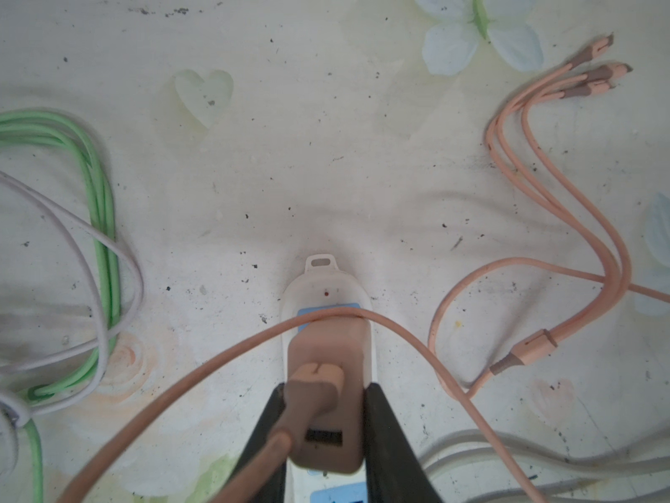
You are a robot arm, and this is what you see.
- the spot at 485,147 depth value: 7.6 inches
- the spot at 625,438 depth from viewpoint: 8.4 inches
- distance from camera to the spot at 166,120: 6.4 inches
